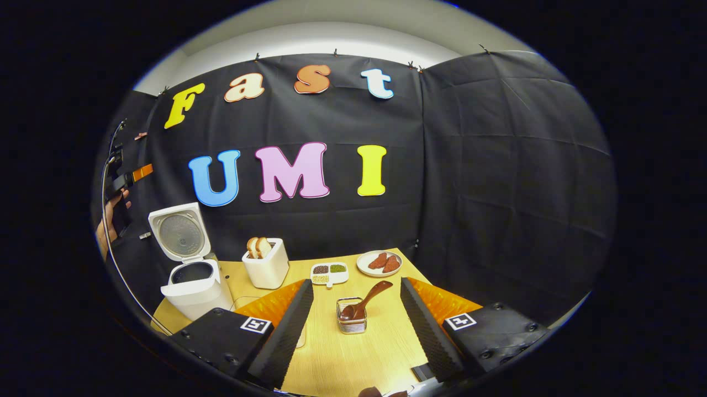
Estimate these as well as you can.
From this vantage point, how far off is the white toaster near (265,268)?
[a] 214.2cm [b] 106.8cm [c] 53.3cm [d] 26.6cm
[c] 53.3cm
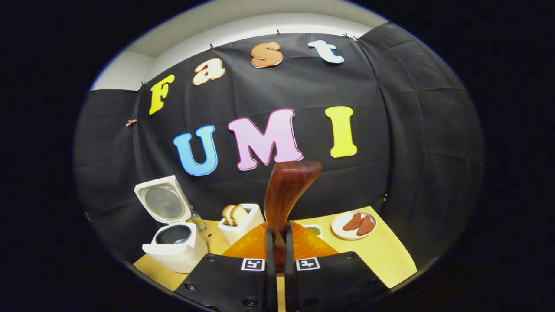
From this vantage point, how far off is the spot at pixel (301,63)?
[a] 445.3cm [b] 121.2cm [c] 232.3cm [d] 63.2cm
[d] 63.2cm
